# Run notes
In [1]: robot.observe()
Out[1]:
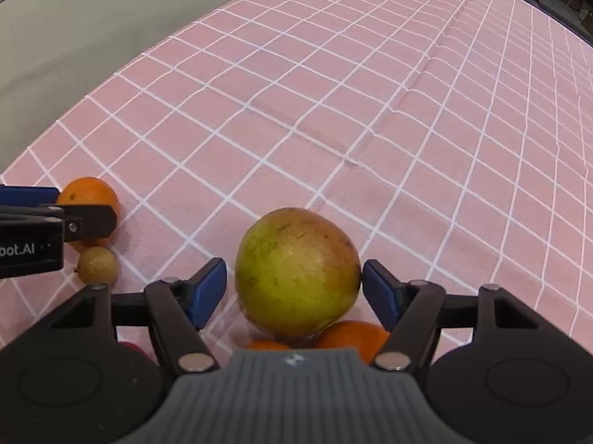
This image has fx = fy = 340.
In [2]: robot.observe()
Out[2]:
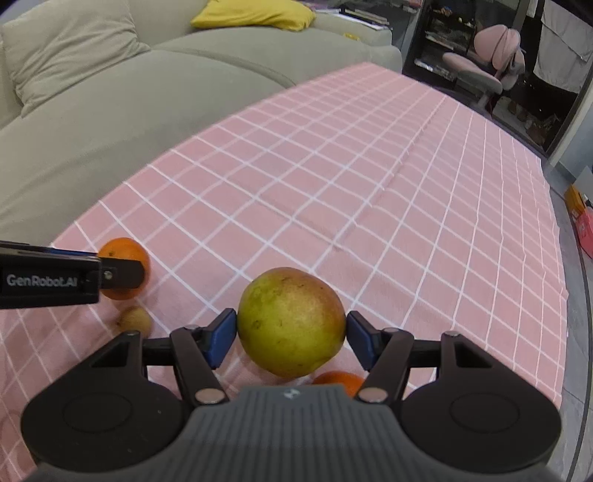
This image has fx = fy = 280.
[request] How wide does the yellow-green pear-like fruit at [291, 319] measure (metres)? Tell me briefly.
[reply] I'd put it at 0.052 m.
